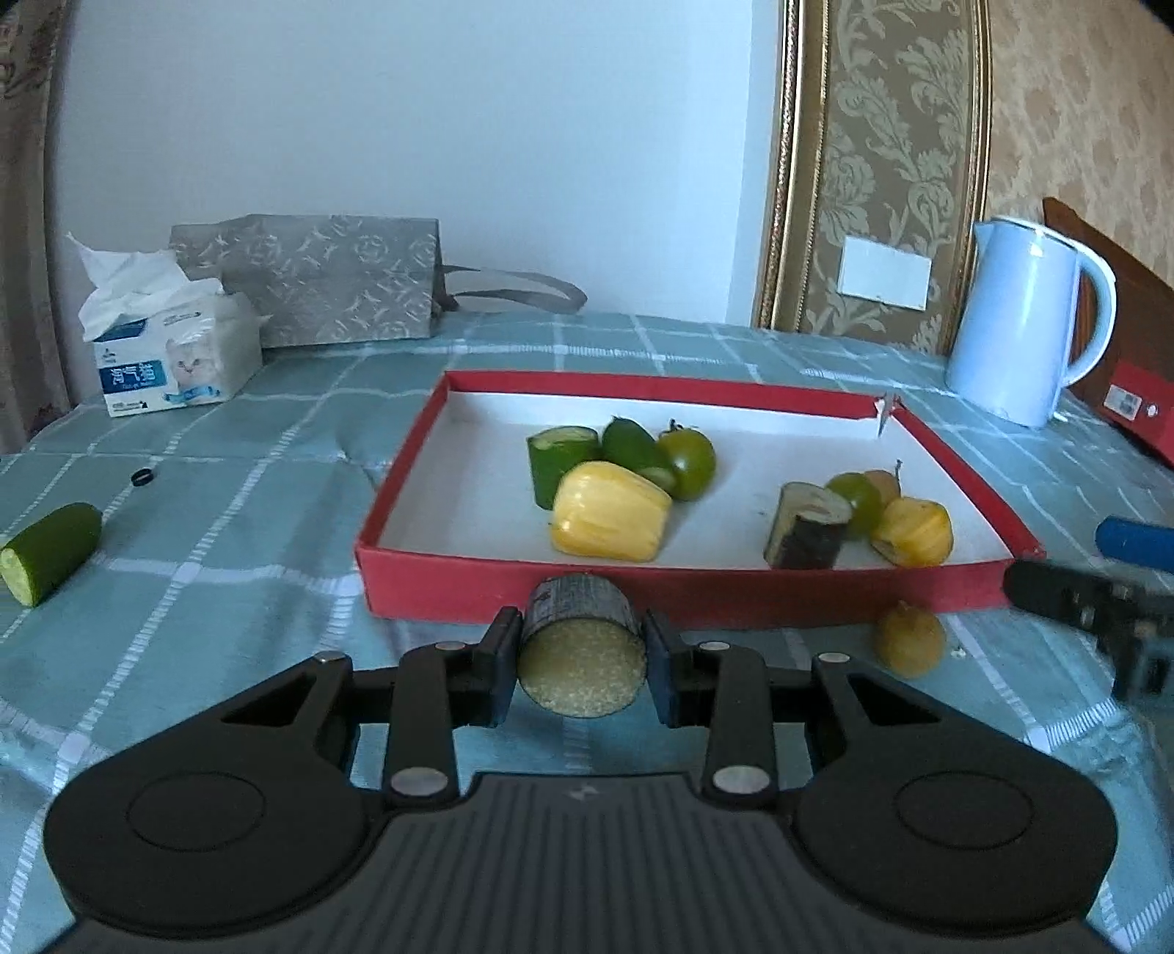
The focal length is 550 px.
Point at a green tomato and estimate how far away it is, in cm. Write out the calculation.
Position in the image: (690, 452)
Edges: (679, 425), (701, 495)
Apparent span = √((701 - 679)² + (495 - 425)²) = 73 px
True span ≈ 3.7 cm
Distance = focal length · true span / apparent span = 550 · 3.7 / 73 = 27.9 cm
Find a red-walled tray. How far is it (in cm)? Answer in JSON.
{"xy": [486, 541], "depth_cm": 24.2}
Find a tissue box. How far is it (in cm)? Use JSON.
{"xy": [197, 352], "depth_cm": 33.7}
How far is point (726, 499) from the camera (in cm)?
28.7
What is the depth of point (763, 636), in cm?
20.1
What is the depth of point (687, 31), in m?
0.585
